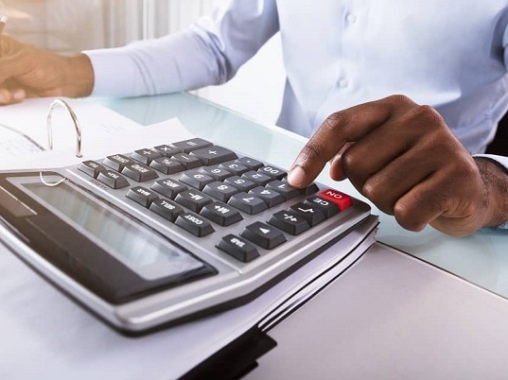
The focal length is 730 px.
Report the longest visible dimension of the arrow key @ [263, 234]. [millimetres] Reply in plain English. Probably 20 mm.
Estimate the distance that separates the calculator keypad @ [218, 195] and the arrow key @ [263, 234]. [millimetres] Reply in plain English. I'd say 45 mm.
